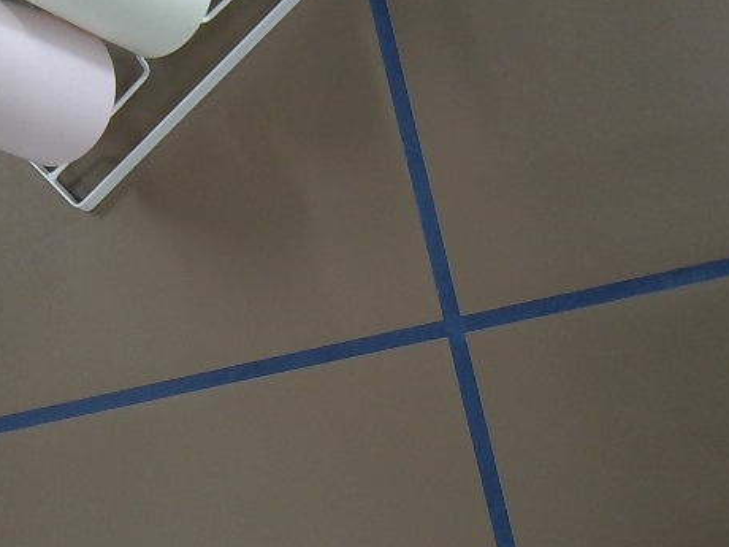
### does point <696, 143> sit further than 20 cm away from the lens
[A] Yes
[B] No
[A]

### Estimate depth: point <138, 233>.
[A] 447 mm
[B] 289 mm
[A]

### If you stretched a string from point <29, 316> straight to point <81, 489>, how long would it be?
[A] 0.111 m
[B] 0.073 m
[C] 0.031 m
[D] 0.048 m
[A]

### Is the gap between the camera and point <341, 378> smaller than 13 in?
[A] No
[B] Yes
[A]

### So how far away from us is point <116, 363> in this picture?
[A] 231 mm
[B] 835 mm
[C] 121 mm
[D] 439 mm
[D]

